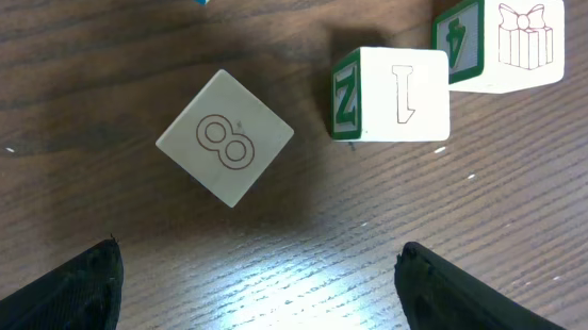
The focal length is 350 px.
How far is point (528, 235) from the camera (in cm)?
14.8
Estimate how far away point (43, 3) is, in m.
0.127
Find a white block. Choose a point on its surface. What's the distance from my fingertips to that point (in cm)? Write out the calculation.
Where the fingertips would meet: at (256, 261), depth ≈ 9.5 cm
White block: at (389, 81), depth ≈ 11.1 cm
Forward = object depth − fingertip depth = 11.1 − 9.5 = 1.6 cm
Right of the fingertips ≈ 4.2 cm
Down from the fingertips ≈ -5.2 cm
Distance = √(forward² + right² + down²) = √(1.6² + 4.2² + (-5.2)²) = 6.9 cm
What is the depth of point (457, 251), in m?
0.144
